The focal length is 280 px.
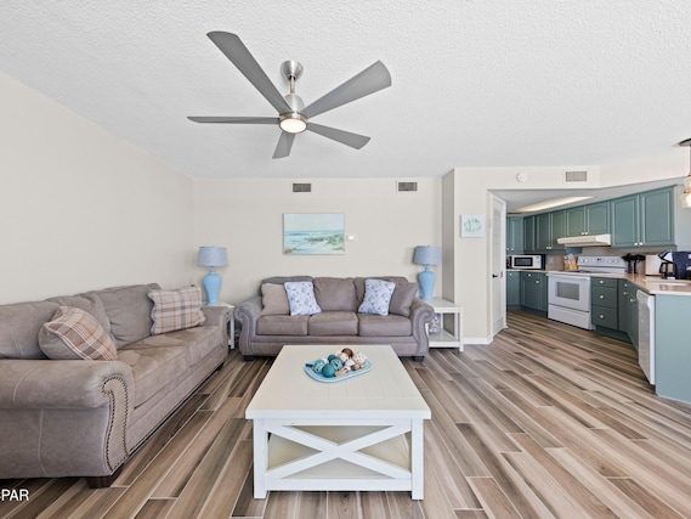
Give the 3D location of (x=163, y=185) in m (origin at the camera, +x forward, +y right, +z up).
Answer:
(3.35, -2.25, 0.91)

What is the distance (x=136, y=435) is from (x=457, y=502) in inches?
70.8

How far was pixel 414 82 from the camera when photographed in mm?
1895

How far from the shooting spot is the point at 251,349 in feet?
10.5

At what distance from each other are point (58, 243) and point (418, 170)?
3.81 metres

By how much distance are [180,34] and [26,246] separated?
179 cm

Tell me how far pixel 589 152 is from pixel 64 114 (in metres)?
5.05

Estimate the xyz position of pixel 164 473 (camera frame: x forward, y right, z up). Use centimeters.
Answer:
(154, -103, -121)

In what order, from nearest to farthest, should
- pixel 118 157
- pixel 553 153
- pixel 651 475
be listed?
pixel 651 475 < pixel 118 157 < pixel 553 153

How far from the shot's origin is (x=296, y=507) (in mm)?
1375

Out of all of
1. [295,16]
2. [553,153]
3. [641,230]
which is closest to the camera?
[295,16]

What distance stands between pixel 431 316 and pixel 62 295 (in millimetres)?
3412

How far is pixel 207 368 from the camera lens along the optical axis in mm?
2576

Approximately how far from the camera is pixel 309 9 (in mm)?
1329

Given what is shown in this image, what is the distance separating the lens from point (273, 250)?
13.5ft

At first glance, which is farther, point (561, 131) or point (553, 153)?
point (553, 153)

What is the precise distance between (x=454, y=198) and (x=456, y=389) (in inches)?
92.8

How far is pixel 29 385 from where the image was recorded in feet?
4.17

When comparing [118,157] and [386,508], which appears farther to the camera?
[118,157]

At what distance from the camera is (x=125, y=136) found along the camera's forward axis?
8.68 ft

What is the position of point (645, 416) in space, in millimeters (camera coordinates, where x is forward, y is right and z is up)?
(2265, 2241, -1178)

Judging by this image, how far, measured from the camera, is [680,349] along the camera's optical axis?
2.50 metres

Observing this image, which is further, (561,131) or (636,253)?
(636,253)
